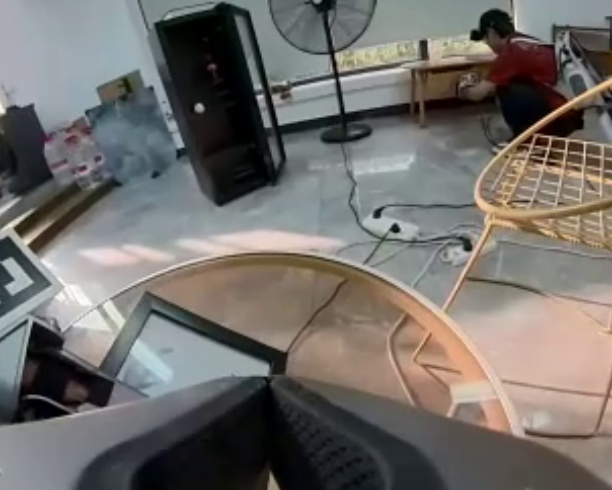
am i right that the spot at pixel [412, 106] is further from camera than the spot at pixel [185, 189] yes
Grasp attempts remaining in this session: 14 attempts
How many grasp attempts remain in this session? There are 14 attempts remaining in this session.
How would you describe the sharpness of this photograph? Somewhat soft and blurry.
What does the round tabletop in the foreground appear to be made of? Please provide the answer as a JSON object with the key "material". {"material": "glass"}
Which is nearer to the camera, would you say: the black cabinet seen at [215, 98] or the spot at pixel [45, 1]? the black cabinet seen at [215, 98]
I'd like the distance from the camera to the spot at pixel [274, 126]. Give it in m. 1.97 m
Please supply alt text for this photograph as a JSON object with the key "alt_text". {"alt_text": "A room with a round table, a wire-style chair, a standing fan, a dark cabinet and a person crouching near a window."}
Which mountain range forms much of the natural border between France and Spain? The Pyrenees form much of the natural border between France and Spain.
